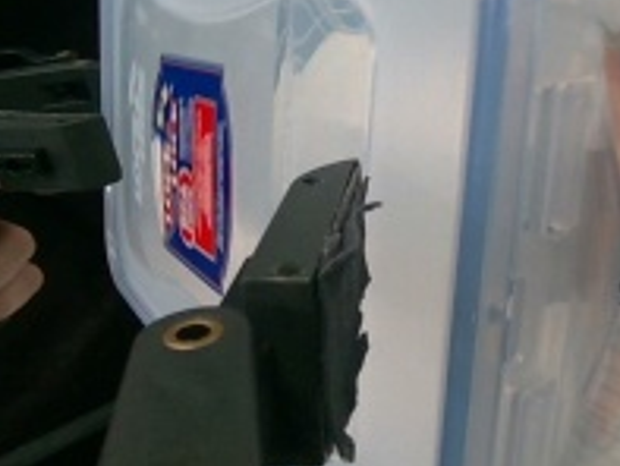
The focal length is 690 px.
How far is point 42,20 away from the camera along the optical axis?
1143 millimetres

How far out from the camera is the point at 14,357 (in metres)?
1.32

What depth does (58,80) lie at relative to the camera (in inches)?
11.44

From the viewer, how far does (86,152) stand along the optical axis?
230 mm

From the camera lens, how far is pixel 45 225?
1277 mm

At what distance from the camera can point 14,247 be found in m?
0.31

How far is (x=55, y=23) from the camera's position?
115.5cm

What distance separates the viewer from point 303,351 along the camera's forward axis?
3.00 inches

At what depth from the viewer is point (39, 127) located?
22.9 cm
